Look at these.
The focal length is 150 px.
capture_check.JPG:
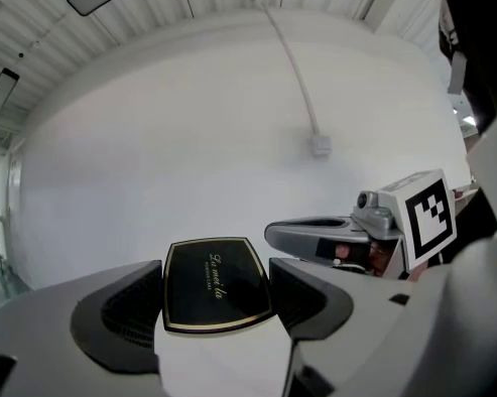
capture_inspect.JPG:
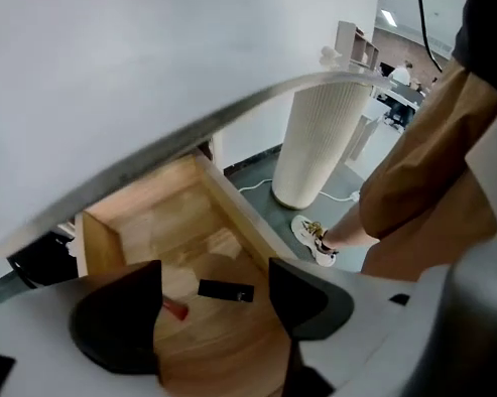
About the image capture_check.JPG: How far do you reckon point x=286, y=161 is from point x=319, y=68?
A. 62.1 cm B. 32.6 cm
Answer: A
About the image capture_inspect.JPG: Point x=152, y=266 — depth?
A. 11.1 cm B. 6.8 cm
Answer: B
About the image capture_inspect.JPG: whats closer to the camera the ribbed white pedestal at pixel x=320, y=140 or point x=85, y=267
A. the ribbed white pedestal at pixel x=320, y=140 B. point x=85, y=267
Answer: B
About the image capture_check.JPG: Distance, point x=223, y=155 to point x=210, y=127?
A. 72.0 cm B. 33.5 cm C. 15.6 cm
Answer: C
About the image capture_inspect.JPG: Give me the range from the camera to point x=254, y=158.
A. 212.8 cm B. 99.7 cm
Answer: B
